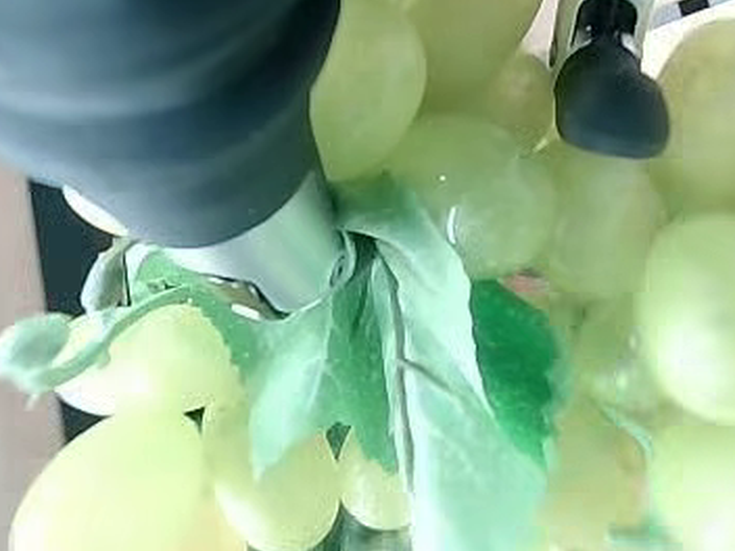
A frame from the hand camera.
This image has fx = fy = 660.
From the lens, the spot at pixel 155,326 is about 4.7 in away.
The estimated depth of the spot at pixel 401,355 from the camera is 4.0 in.
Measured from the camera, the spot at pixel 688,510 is 4.2 in away.
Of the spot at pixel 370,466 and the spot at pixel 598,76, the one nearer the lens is the spot at pixel 598,76.
